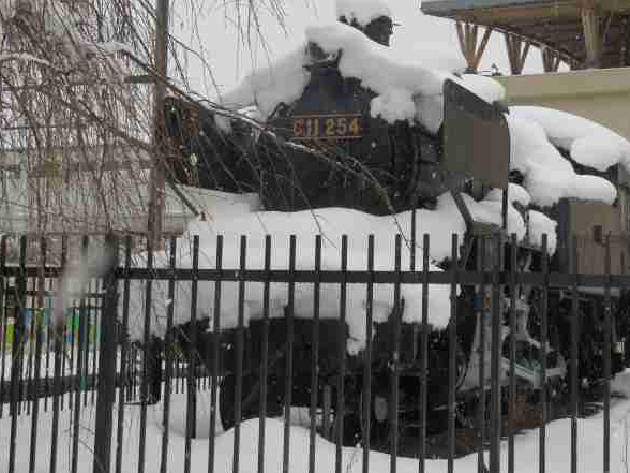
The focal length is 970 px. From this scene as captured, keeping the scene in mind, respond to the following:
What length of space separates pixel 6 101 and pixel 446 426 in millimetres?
6340

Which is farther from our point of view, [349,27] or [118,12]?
[349,27]

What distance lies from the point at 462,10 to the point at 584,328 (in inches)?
556

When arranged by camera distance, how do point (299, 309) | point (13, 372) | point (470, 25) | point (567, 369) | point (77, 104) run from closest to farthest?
point (77, 104) < point (13, 372) < point (299, 309) < point (567, 369) < point (470, 25)

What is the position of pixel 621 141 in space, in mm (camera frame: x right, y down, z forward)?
(4430, -1376, 13895)

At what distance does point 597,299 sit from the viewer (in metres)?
13.4

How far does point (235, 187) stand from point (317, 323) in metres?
4.37

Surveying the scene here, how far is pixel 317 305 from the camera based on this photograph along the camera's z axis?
468 cm

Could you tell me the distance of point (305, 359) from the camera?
24.5 feet

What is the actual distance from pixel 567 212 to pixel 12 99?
324 inches

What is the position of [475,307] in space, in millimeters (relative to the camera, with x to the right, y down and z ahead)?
(1419, 626, 8558)

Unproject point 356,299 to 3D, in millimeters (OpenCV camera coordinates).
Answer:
(290, 444, 6812)

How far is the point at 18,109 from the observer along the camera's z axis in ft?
12.7

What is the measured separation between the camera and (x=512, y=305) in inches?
173

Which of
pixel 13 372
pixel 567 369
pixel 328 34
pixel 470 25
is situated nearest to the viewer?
pixel 13 372

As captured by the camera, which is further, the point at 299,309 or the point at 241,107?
the point at 241,107

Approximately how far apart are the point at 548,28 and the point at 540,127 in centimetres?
1519

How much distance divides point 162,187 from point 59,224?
0.52 metres

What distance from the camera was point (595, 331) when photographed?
44.9 ft

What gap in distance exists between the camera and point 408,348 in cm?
698

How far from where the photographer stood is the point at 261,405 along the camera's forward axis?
15.5 feet

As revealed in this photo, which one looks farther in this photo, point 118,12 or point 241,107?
point 241,107

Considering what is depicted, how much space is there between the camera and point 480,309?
4465mm
